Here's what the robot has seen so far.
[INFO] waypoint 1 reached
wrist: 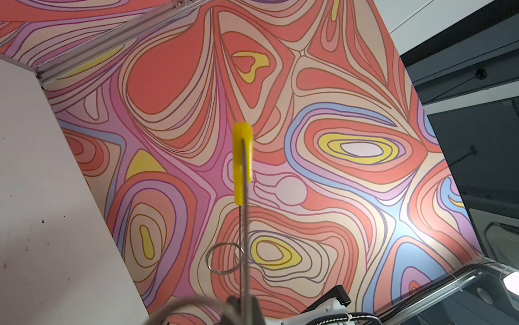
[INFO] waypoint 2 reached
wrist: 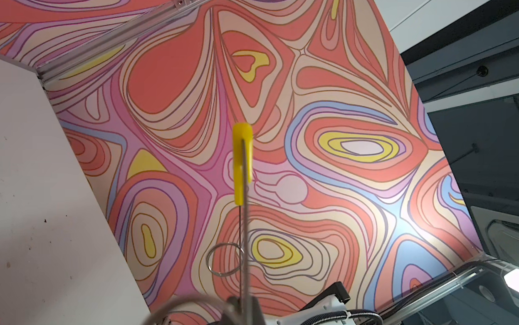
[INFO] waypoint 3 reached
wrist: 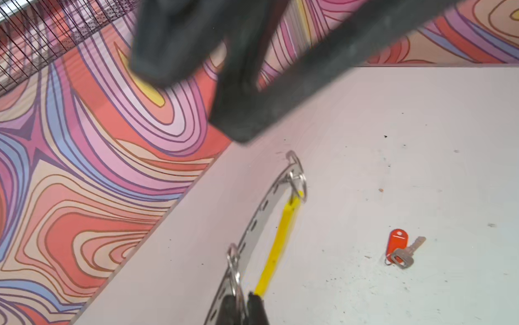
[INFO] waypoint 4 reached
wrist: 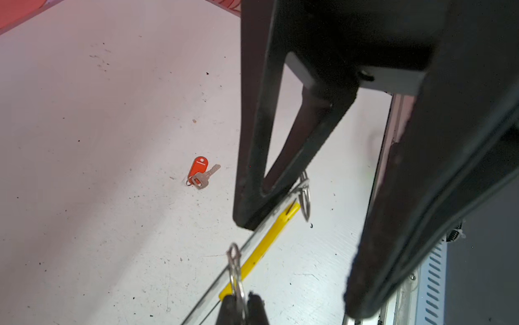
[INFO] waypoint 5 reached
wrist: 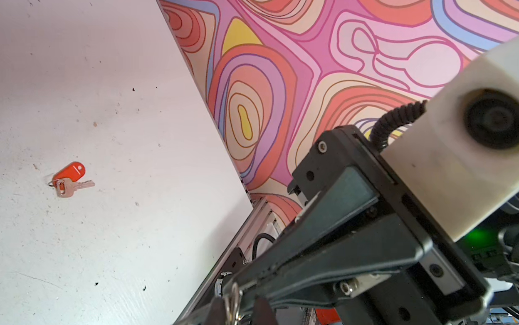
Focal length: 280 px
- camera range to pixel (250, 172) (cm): 81.9
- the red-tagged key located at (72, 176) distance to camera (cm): 37.3
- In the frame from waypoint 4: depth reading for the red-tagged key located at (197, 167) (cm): 43.4
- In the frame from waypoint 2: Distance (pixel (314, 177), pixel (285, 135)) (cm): 14.3
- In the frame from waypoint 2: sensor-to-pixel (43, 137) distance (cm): 59.4
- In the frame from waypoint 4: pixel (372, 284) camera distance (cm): 7.1
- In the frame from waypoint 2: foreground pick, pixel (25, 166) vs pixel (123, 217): pixel (25, 166)
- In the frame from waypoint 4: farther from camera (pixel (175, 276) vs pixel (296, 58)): pixel (175, 276)
